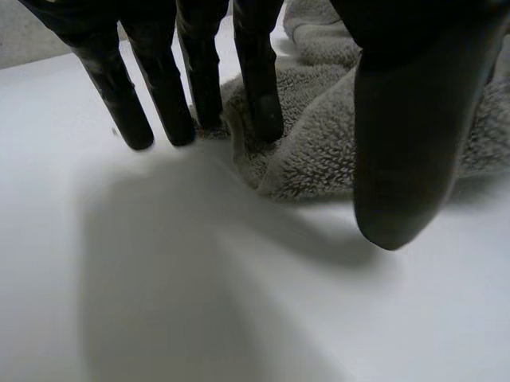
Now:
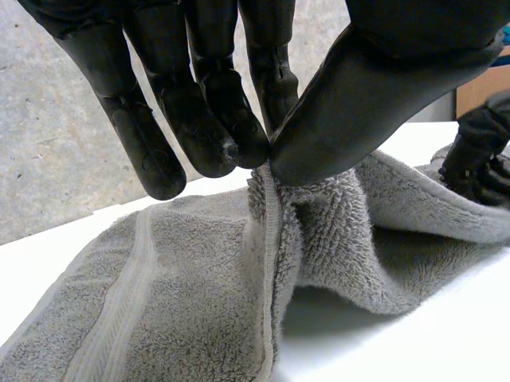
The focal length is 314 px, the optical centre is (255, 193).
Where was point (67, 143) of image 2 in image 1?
out of view
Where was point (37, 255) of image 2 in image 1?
[2, 87]
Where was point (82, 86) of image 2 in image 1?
out of view
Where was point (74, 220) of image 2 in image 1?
[41, 60]
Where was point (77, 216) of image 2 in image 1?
[44, 55]
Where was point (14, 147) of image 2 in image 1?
out of view
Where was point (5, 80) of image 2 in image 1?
out of view
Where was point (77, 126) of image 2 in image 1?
out of view
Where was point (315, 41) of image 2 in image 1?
out of view
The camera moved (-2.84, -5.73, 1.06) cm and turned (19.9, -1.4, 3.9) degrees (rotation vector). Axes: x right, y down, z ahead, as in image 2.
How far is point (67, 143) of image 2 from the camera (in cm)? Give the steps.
In image 1: out of view, so can't triangulate
Depth ~ 53.1 cm
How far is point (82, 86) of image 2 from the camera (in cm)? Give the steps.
In image 1: out of view, so can't triangulate
Depth ~ 53.2 cm
